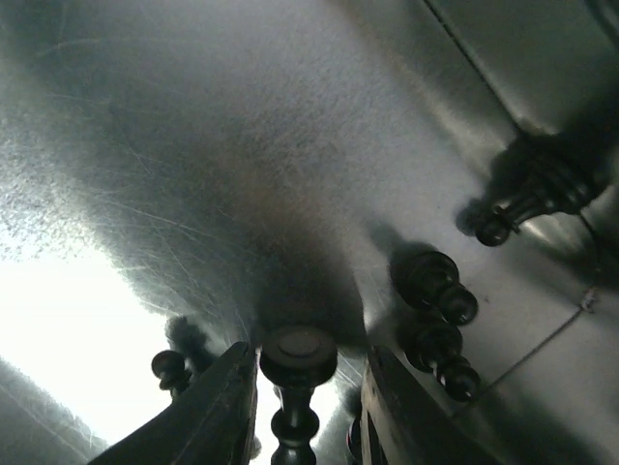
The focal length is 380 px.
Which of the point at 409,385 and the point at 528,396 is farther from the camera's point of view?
the point at 528,396

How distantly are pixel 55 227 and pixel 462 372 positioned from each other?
0.10 meters

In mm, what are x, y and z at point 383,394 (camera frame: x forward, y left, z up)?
(73, -14, -32)

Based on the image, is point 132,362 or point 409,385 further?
point 132,362

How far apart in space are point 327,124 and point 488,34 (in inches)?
1.57

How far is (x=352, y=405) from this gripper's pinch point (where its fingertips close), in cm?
2.2

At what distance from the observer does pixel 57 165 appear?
3.53 inches

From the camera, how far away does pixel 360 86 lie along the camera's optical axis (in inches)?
3.56

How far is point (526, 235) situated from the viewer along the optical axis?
99 millimetres

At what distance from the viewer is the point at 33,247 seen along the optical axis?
9.3 cm

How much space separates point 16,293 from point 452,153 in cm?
11.6

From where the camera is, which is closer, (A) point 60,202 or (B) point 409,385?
(B) point 409,385

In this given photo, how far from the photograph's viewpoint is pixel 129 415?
0.10 metres

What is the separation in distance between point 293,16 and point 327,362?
0.08 m

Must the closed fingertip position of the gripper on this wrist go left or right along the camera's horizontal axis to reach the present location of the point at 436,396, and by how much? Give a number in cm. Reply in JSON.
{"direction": "right", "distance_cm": 3.5}

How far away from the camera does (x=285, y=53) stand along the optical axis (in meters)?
0.09

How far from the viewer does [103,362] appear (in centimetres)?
10.0

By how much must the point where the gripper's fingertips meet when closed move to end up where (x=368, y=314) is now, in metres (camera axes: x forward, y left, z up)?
(0.007, -0.014, 0.010)

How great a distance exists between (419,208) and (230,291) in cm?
5.4

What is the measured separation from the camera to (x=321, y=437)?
0.11 metres

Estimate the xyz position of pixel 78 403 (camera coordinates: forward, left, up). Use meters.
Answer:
(0.103, 0.063, -0.047)

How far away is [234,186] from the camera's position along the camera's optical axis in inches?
3.69

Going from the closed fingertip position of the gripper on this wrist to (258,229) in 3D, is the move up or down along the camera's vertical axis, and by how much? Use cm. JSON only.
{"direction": "up", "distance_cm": 3.3}

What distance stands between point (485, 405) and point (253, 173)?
0.09 metres

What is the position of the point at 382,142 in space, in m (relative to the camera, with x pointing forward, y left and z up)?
(0.094, -0.018, 0.022)
